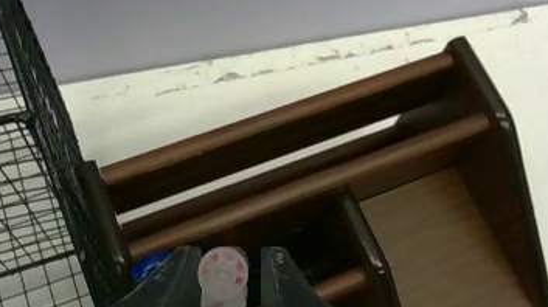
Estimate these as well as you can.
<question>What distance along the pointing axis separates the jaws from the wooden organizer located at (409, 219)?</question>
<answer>9.6 cm</answer>
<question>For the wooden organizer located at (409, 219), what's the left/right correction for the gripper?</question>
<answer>right by 8.3 cm</answer>
